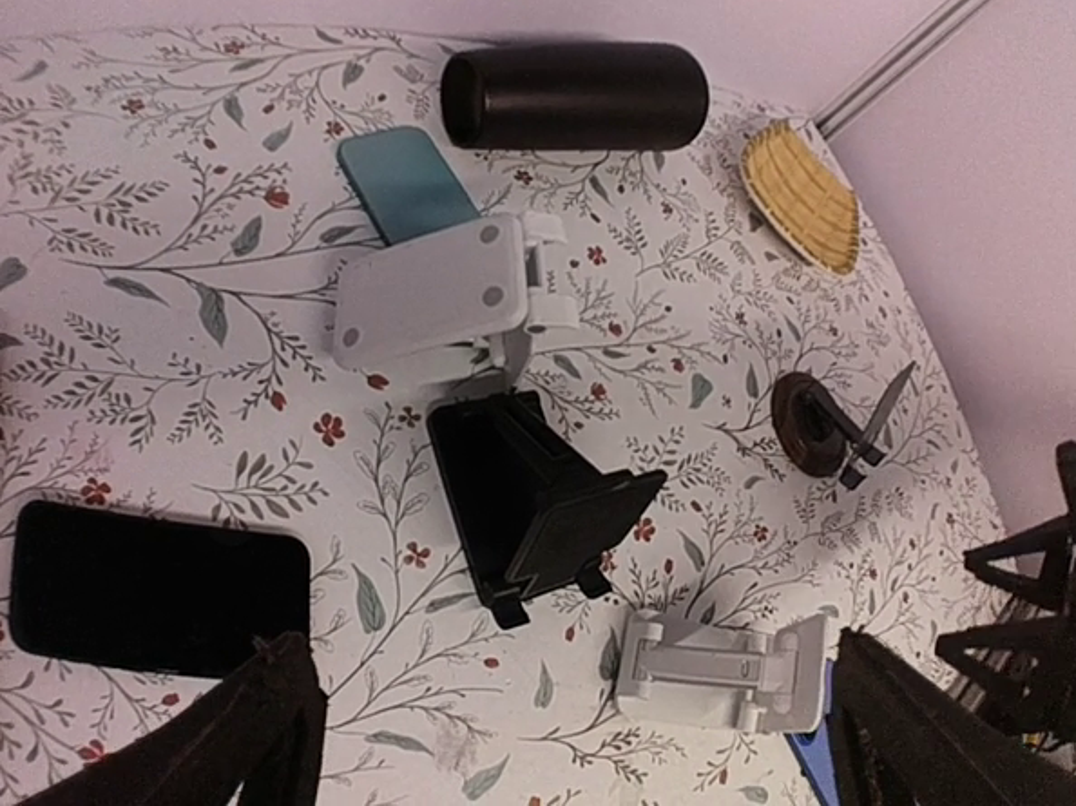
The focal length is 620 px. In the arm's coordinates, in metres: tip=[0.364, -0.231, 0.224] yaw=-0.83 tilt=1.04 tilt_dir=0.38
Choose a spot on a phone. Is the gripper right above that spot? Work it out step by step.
Phone: at (115, 589)
Spot straight below the gripper: (347, 659)
Gap right in the picture ≈ -0.115 m
Gap up in the picture ≈ 0.013 m
Picture right, in the arm's axes = (cos(yaw), sin(yaw)) = (cos(-0.83), sin(-0.83)) = (0.675, -0.738)
Picture up, in the arm's axes = (-sin(yaw), cos(yaw)) = (0.738, 0.675)
Move = gap right × picture right + gap up × picture up = -0.115 × (0.675, -0.738) + 0.013 × (0.738, 0.675) = (-0.068, 0.094) m
Goal = tip + move = (0.364, -0.231) + (-0.068, 0.094) = (0.296, -0.137) m
Length of the move = √((-0.068)² + 0.094²) = 0.116 m
Lined up (within 0.02 m)? 0.116 ≥ 0.02, so no
